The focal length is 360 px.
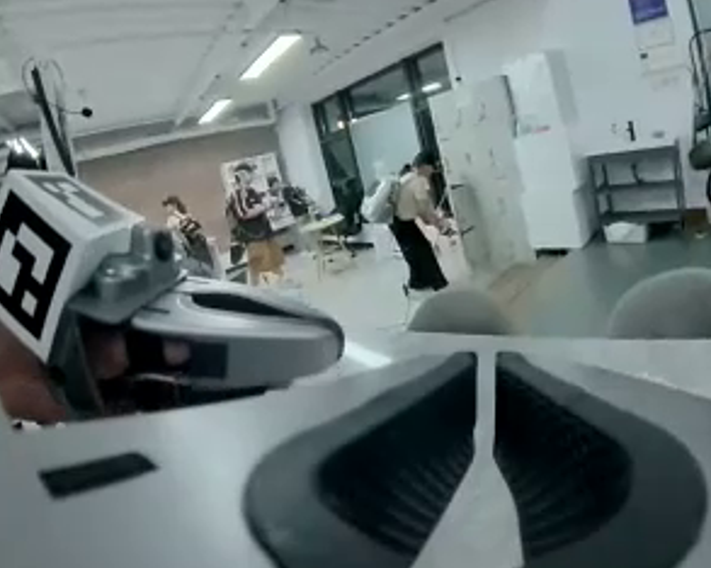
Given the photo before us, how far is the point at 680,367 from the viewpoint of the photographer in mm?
388

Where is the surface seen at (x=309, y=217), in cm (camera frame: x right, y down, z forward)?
(-62.2, -85.5, 498.3)

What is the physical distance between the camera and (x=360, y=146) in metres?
4.941

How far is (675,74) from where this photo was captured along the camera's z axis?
65.66 inches

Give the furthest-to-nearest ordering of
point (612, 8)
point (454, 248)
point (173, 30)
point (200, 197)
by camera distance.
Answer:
point (200, 197) → point (454, 248) → point (173, 30) → point (612, 8)

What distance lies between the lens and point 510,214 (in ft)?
9.993

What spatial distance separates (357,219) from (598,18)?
13.000ft

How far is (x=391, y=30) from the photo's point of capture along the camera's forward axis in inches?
144.81

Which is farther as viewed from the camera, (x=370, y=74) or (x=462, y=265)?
(x=370, y=74)

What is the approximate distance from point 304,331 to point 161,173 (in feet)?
19.361

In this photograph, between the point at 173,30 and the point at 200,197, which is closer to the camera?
the point at 173,30

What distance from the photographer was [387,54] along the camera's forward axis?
388.3 centimetres

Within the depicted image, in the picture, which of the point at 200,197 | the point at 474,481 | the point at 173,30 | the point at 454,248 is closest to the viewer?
the point at 474,481

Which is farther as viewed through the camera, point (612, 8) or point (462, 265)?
point (462, 265)

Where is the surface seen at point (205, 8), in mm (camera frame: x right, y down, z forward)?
(-1419, -2105, 2579)

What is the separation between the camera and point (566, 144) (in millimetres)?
2313

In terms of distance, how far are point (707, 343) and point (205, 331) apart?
612 mm

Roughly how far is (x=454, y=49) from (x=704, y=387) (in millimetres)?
3787

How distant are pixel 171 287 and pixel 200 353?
0.063m

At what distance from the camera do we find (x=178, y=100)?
4.886 metres

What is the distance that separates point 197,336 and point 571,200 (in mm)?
2920

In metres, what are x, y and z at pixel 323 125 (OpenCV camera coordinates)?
(-0.522, -2.126, 4.880)

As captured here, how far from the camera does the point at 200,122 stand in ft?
17.239
